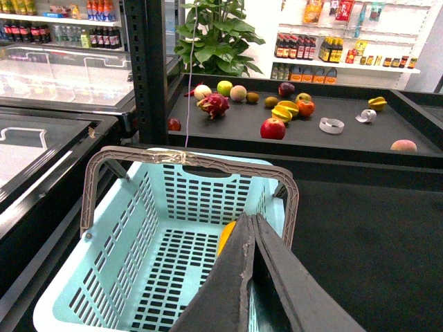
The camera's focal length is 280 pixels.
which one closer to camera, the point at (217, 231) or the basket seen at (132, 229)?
the basket seen at (132, 229)
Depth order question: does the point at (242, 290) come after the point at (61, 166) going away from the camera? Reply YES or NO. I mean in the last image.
NO
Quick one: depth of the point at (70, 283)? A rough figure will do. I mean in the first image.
343 mm
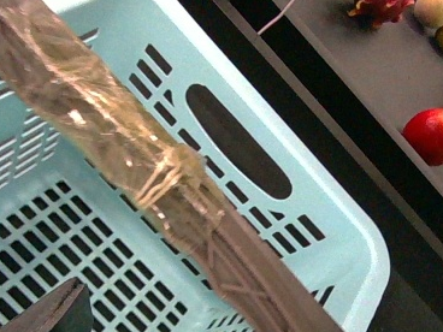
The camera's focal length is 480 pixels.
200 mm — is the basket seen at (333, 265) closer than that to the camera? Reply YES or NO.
NO
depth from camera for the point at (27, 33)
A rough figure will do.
122 mm
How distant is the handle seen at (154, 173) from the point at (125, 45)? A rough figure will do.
263 mm
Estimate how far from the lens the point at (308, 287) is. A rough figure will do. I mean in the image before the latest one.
65 mm
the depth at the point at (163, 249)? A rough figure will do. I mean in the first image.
613 mm
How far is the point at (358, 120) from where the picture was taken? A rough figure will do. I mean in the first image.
1313 mm
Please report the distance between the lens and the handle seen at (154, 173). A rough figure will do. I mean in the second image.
116 mm
